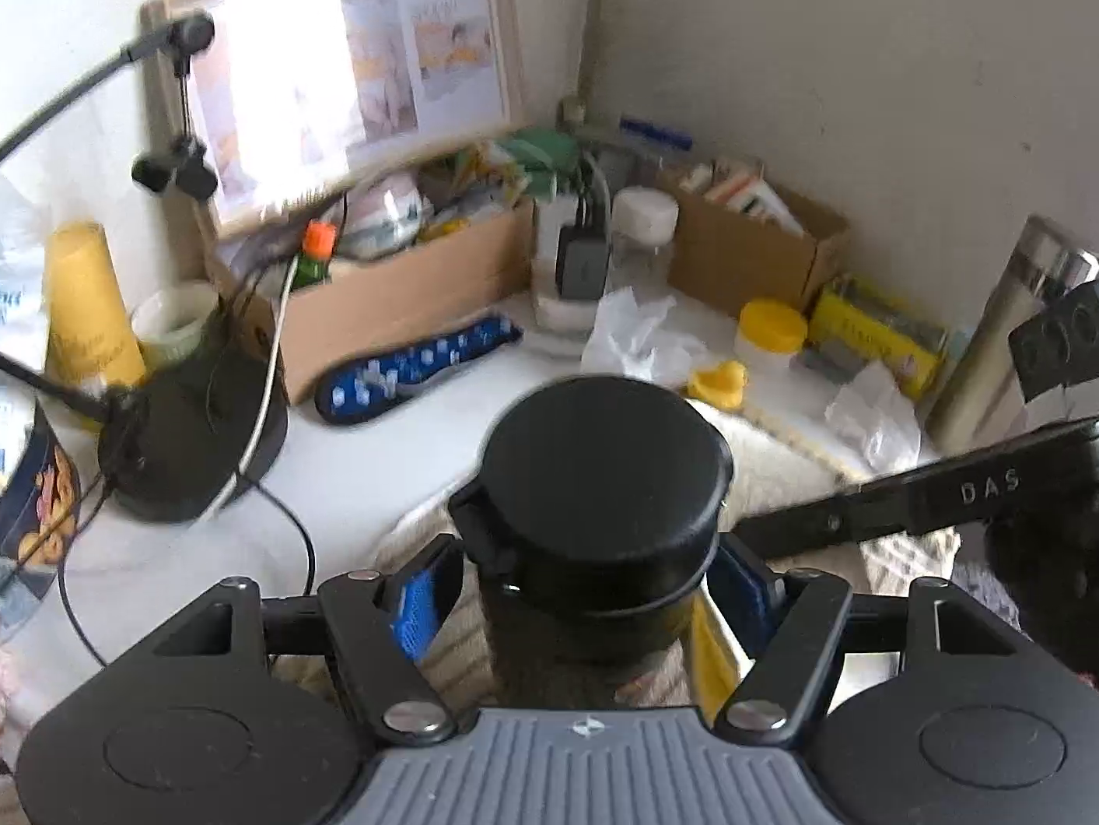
Hey, can you tell me if the round black lid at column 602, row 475 is narrower than 9 cm? (Y/N) Answer: Y.
Destination is the cardboard box at column 732, row 260. Moving the round black lid there: closer to the camera or farther from the camera? Answer: Farther.
Which way, up or down in the image, would the round black lid have to slide to end up at the cardboard box at column 732, row 260? Answer: Up.
